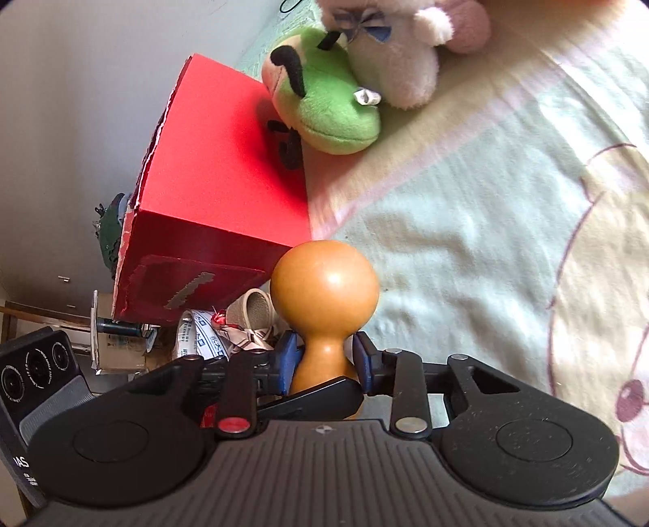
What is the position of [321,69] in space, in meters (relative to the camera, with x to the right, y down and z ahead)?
(-0.003, -0.128, 0.171)

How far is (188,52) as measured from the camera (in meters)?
0.545

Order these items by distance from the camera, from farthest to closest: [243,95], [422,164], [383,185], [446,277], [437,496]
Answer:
[243,95] → [383,185] → [422,164] → [446,277] → [437,496]

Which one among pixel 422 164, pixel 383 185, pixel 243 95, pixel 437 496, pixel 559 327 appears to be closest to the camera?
pixel 437 496

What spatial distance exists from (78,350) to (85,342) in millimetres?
321

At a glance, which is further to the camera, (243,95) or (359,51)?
(243,95)

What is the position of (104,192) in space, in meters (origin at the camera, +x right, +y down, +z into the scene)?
(-0.828, -0.264, 0.895)

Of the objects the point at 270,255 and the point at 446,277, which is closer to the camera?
the point at 446,277

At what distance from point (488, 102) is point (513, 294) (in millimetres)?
107

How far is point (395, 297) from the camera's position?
0.550 ft

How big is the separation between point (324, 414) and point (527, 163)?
0.143 m

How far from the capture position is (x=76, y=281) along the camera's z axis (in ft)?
4.754

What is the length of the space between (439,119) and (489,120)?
0.035m

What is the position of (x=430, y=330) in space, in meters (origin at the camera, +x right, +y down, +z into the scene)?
(0.054, 0.035, 0.146)

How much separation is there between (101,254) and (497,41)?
1.700 metres

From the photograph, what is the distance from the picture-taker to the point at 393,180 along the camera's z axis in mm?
183

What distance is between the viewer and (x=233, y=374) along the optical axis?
77 millimetres

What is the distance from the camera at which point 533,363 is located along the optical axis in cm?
10.1

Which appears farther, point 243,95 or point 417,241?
point 243,95

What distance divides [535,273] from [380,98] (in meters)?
0.141

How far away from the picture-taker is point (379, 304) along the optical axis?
0.176m

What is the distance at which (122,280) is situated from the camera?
0.758 ft

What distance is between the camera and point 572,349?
0.290ft
